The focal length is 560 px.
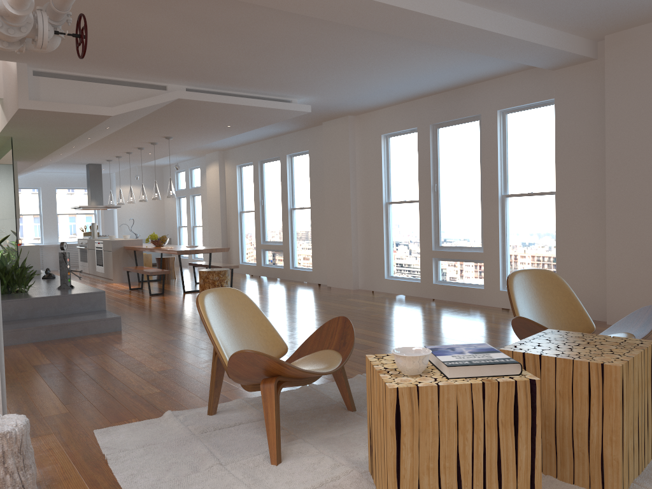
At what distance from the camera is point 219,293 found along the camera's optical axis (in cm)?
320

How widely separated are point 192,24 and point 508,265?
14.4 feet

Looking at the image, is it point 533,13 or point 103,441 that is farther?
point 533,13

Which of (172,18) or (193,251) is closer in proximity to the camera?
(172,18)

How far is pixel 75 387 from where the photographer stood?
3903 mm

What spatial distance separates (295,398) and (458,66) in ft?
13.7

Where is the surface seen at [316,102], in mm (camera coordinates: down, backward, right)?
(-1932, -7665, -134)

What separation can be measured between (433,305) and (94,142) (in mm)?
6348

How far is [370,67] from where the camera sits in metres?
6.00

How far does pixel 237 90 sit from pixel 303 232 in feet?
12.6

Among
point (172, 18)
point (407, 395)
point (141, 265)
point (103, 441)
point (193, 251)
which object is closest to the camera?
point (407, 395)

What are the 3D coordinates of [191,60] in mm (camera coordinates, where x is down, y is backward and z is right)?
(-1805, -5547, -1317)

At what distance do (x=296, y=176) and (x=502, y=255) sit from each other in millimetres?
4778

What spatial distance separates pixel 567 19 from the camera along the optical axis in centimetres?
494

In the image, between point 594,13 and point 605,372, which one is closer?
point 605,372

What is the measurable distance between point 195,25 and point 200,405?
9.80ft

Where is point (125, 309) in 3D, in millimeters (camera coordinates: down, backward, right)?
(860, -7441, -2647)

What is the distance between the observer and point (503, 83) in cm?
654

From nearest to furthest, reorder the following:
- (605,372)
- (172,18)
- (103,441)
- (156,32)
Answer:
1. (605,372)
2. (103,441)
3. (172,18)
4. (156,32)

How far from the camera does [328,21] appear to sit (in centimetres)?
457

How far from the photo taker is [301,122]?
9.22 m

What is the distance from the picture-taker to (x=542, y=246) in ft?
20.8

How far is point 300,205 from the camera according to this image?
34.1ft
